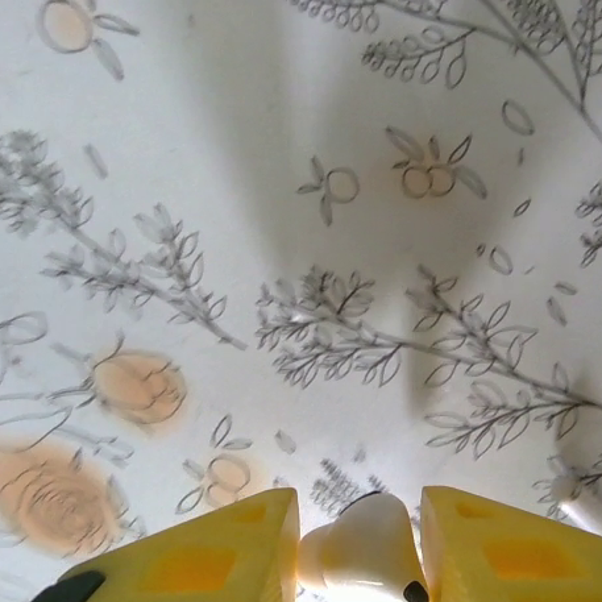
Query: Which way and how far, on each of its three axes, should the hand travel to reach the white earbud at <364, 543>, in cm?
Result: The end effector reaches the white earbud at <364, 543> with its fingertips after moving 0.0 centimeters right, 0.1 centimeters down and 0.6 centimeters back.
